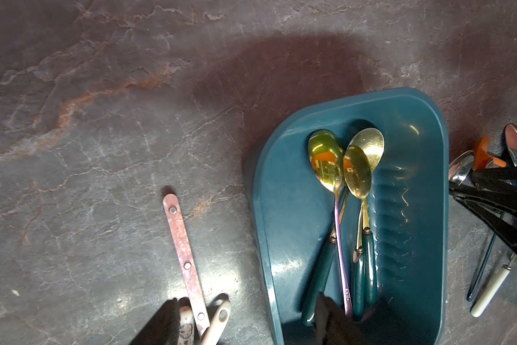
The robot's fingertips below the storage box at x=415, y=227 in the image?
Yes

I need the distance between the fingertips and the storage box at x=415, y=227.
Approximately 20.2 cm

